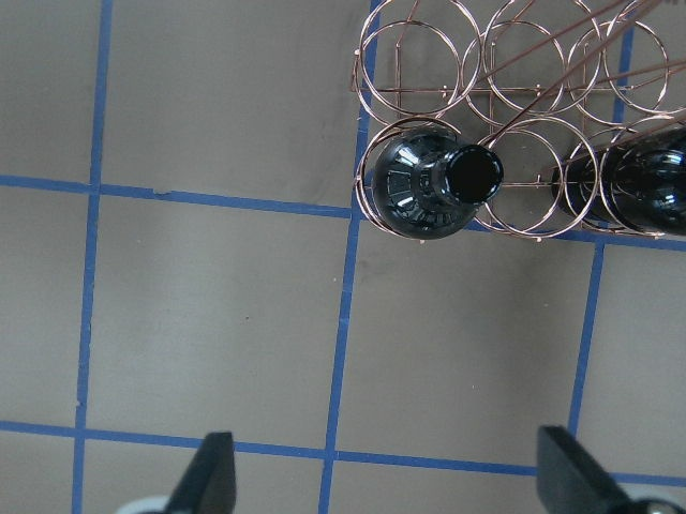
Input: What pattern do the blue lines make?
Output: Grid
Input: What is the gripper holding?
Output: The gripper isn't holding anything.
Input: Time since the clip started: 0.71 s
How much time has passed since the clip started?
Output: 0.71 s
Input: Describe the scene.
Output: A copper-coloured wire rack with round loops stands on a grey surface, with dark, shiny bottles in it. Blue lines divide the surface into a grid. Two dark gripper fingers show at the bottom edge of the view.
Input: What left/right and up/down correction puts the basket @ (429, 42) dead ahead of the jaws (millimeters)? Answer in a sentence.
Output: Go 64 millimeters right and 227 millimeters up.
